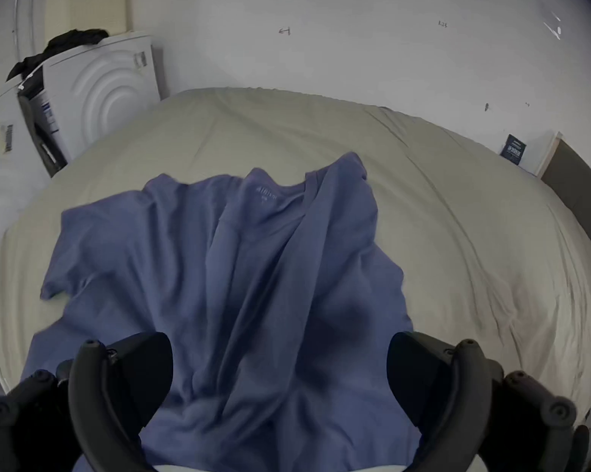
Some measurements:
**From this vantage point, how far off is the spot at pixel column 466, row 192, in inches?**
14.4 in.

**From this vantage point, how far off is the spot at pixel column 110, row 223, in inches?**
8.5 in.

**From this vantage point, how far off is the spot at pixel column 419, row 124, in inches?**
26.2 in.

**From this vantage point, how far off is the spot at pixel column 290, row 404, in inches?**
4.9 in.

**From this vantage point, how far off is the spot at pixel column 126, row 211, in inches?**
8.9 in.

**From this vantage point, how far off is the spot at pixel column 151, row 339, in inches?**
2.5 in.

